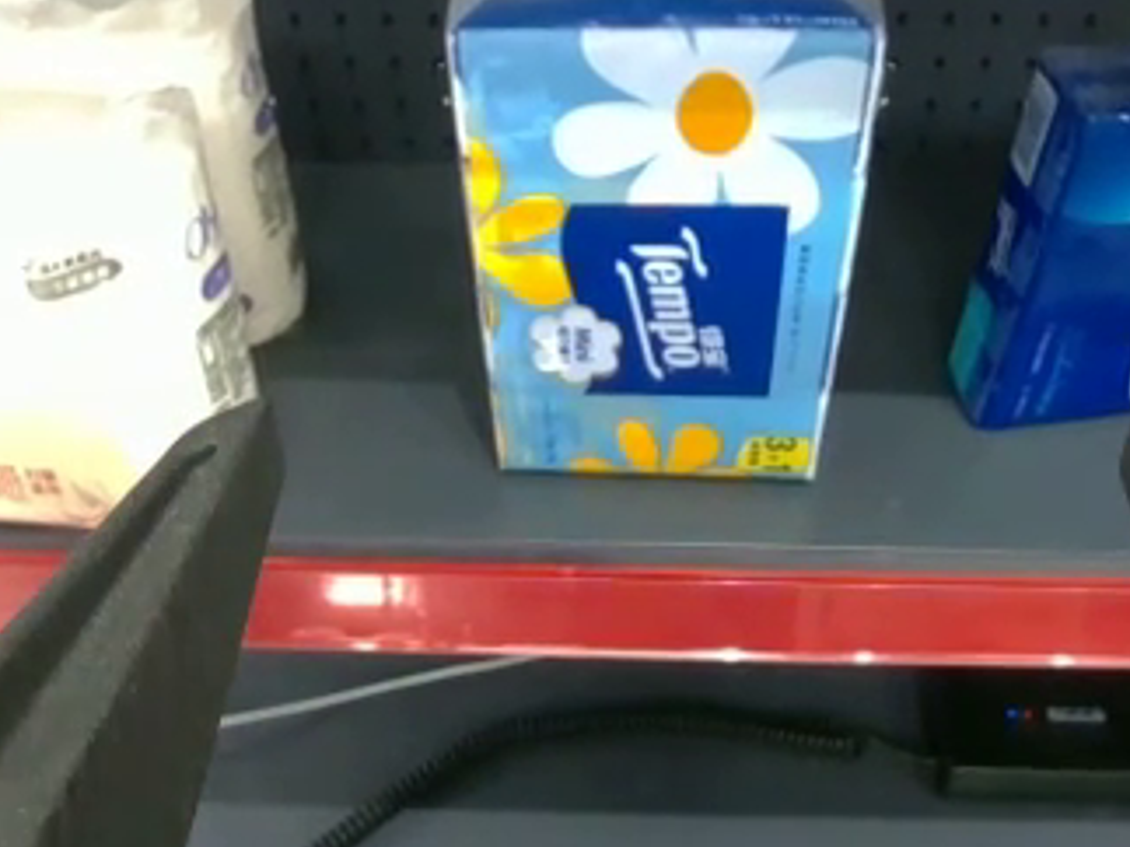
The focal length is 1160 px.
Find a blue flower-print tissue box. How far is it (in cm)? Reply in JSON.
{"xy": [662, 40], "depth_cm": 34.8}
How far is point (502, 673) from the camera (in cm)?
86.6
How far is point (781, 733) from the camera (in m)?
0.82
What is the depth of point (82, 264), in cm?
38.3
